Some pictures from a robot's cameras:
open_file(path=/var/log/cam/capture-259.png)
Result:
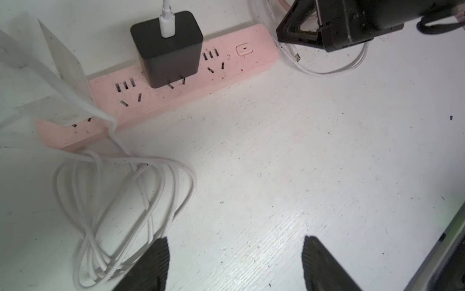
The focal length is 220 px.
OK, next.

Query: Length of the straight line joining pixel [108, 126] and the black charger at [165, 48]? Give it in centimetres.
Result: 8.4 cm.
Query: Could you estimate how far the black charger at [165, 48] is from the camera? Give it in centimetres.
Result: 15.4 cm.
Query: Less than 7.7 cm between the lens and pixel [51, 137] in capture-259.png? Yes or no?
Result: No.
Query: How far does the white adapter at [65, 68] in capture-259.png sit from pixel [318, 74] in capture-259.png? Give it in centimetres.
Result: 25.9 cm.
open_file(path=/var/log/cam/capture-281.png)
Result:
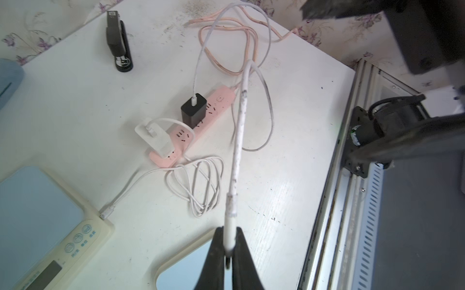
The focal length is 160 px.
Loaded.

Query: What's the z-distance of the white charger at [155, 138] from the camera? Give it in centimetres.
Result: 26.6 cm.
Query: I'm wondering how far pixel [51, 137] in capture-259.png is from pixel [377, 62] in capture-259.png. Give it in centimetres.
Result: 38.6 cm.
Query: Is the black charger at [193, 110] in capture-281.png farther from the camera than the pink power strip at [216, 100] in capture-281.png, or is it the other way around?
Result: The pink power strip.
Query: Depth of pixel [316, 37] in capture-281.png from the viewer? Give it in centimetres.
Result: 60.0 cm.
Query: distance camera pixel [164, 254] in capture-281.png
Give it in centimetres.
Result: 28.6 cm.
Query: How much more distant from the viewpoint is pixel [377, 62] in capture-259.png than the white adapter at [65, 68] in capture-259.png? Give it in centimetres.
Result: 15.0 cm.
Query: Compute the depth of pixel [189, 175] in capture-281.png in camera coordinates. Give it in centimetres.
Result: 33.7 cm.
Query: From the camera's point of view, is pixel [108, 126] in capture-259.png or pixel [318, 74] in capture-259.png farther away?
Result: Pixel [318, 74] in capture-259.png.
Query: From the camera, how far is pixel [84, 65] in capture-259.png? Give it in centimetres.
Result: 21.5 cm.
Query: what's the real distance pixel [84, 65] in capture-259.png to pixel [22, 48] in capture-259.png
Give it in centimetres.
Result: 9.2 cm.
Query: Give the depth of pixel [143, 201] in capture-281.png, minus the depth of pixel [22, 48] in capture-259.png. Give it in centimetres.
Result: 17.8 cm.
